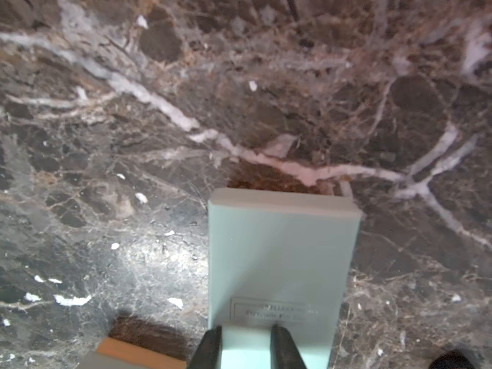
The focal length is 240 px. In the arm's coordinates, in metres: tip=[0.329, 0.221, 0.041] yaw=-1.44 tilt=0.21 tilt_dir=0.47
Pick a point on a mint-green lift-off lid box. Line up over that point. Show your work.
Mint-green lift-off lid box: at (282, 238)
Spot straight below the gripper: (245, 341)
Offset right in the image: about 0.012 m
Offset up in the image: about 0.041 m
Image right, in the arm's axes = (cos(yaw), sin(yaw)) = (cos(-1.44), sin(-1.44)) = (0.130, -0.991)
Image up, in the arm's axes = (-sin(yaw), cos(yaw)) = (0.991, 0.130)
Move = offset right * image right + offset up * image up = 0.012 * (0.130, -0.991) + 0.041 * (0.991, 0.130) = (0.042, -0.007) m
Target = tip + move = (0.329, 0.221) + (0.042, -0.007) = (0.371, 0.214) m
Length of the move = sqrt(0.042^2 + (-0.007)^2) = 0.043 m
Lined up before moving (within 0.02 m)? 0.043 >= 0.02, so no
